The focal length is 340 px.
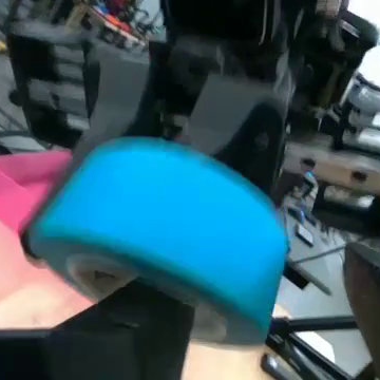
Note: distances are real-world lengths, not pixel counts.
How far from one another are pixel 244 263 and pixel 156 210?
22mm

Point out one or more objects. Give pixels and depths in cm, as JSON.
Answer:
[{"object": "roll", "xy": [159, 243], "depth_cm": 7.1}]

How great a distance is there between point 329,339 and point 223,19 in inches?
32.88

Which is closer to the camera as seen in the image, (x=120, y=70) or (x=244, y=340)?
(x=244, y=340)

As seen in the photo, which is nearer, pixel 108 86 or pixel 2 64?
pixel 108 86

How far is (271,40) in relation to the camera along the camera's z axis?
0.462 feet

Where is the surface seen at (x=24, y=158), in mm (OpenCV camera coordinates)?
(-254, -48, 569)

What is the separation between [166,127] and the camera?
0.497 feet

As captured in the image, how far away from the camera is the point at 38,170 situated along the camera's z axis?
2.028 feet

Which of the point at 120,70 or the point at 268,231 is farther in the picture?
the point at 120,70

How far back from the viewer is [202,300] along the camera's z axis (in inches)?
2.97

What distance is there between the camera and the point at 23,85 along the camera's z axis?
174mm

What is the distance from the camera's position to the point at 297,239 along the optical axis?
109.7 centimetres

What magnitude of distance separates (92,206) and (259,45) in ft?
0.345

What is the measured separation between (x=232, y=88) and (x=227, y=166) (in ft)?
0.091

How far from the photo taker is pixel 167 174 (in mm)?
76

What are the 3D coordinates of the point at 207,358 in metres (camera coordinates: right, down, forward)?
(0.027, 0.258, 0.520)

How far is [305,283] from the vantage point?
94.0 cm
